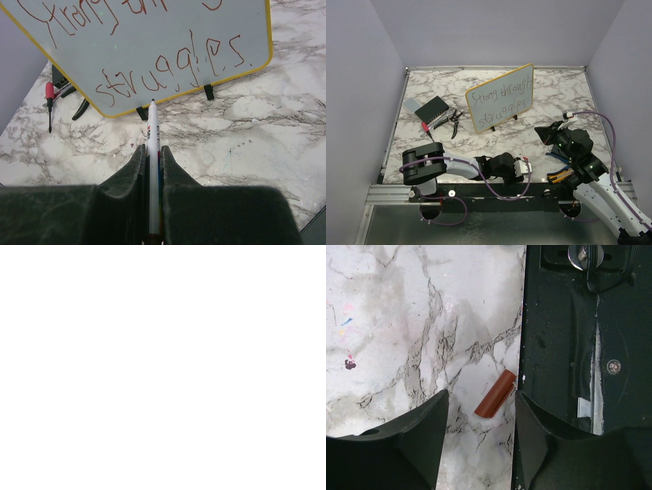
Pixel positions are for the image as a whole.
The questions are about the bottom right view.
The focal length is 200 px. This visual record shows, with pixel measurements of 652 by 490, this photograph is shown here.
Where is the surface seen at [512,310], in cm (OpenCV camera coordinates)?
(1.9, -5.0, 16.9)

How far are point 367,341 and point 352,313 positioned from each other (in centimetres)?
2.8

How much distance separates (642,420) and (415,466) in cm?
17.3

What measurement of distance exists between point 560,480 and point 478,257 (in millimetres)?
175

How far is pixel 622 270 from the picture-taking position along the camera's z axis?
0.169 m

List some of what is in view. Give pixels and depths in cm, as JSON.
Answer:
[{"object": "black base rail", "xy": [570, 347], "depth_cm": 16.6}, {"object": "small red marker cap", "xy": [496, 394], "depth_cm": 15.7}]

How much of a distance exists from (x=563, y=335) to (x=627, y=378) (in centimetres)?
6.4

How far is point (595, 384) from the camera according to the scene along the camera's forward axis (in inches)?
6.43

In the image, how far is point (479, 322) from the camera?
0.549 feet

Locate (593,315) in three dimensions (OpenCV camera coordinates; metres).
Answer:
(0.087, -0.046, 0.168)

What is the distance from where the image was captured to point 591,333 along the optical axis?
0.167m

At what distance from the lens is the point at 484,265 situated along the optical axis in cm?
17.2

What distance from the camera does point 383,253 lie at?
0.171 meters

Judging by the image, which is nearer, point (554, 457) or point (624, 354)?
point (554, 457)

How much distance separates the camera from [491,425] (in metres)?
0.161

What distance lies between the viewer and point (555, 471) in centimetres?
6.1

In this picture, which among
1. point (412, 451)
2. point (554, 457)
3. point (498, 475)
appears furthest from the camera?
point (498, 475)
